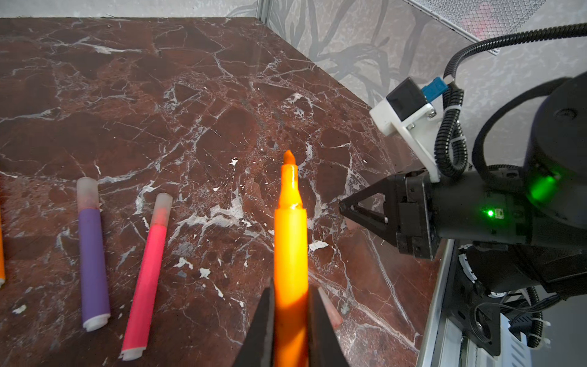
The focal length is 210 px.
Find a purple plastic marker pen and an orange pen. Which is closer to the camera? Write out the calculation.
Purple plastic marker pen: at (92, 264), depth ≈ 17.1 cm
Orange pen: at (290, 264), depth ≈ 8.7 cm
Depths: 8.7 < 17.1
Closer: orange pen
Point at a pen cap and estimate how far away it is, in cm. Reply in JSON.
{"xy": [88, 202], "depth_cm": 19.6}
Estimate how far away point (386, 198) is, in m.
0.204
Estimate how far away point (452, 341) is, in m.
0.245
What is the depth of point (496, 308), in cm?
27.7
